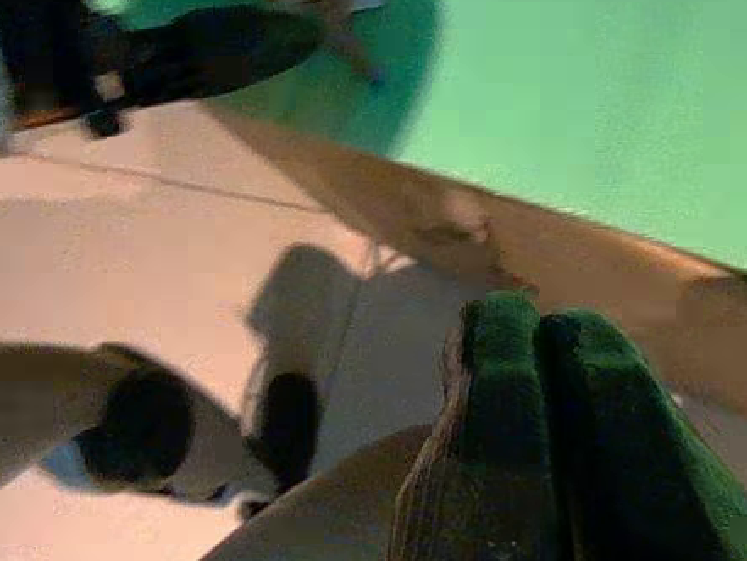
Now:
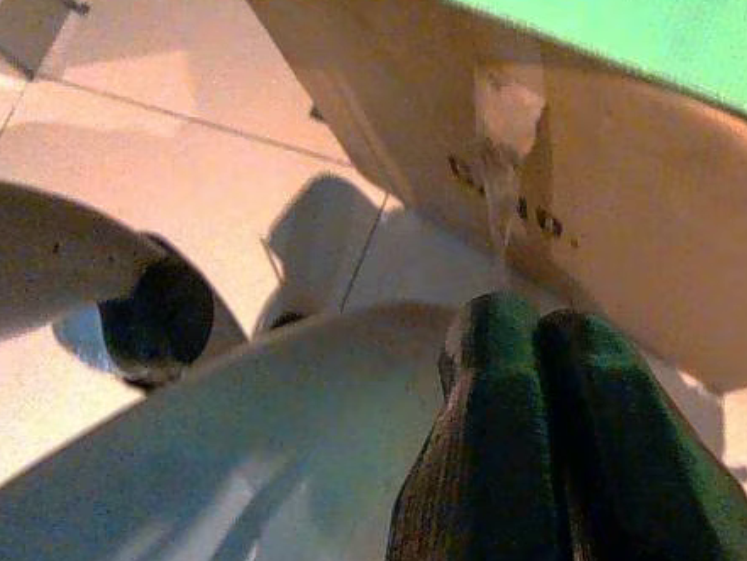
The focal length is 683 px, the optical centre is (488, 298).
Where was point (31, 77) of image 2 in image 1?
[2, 153]
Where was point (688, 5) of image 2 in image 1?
[604, 142]
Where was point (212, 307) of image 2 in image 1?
[188, 413]
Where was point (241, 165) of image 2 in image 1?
[218, 223]
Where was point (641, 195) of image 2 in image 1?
[601, 282]
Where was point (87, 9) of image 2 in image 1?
hidden
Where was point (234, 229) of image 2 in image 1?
[219, 291]
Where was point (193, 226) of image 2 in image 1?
[178, 292]
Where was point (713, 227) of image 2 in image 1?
[679, 312]
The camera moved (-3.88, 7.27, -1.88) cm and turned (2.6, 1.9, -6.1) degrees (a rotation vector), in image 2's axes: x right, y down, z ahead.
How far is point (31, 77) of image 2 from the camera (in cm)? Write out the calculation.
In image 1: (2, 153)
Lens distortion: small
With the camera's turn undone = (2, 153) rotated by (-2.6, -1.9, 6.1) degrees = (-11, 129)
Shift in y = 129 − 77 = 52 px
Pixels from centre = 129 − 298 = -169 px
Depth = (focal length × move down − pixels from centre × move ahead) / shift = (683 × 7.27 − (-169) × (-1.88)) / 52 = (4965.41 − 317.72) / 52 = 4647.69 / 52 = 89.4 cm
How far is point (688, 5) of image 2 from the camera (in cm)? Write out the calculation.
In image 1: (604, 142)
Lens distortion: small
With the camera's turn undone = (604, 142) rotated by (-2.6, -1.9, 6.1) degrees = (594, 187)
Shift in y = 187 − 5 = 182 px
Pixels from centre = 187 − 298 = -111 px
Depth = (focal length × move down − pixels from centre × move ahead) / shift = (683 × 7.27 − (-111) × (-1.88)) / 182 = (4965.41 − 208.68) / 182 = 4756.73 / 182 = 26.1 cm
